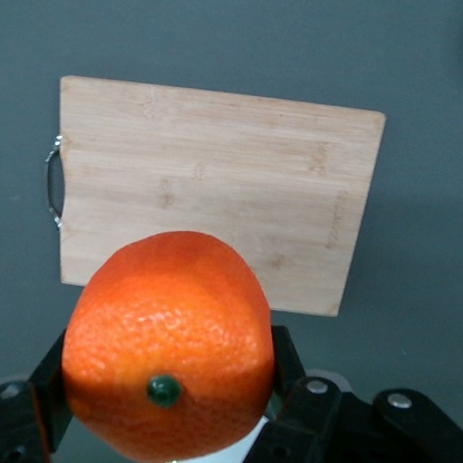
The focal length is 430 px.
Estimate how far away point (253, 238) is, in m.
0.481
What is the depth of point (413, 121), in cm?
44.5
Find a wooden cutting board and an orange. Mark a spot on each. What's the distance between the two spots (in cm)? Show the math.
Wooden cutting board: pixel (269, 175), depth ≈ 45.6 cm
Orange: pixel (167, 351), depth ≈ 11.6 cm
Offset across the image ≈ 10.3 cm
Depth offset = 45.6 − 11.6 = 34.0 cm
Distance = √(offset across the image² + depth offset²) = √(10.3² + 34.0²) = 35.5 cm
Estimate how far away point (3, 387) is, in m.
0.114
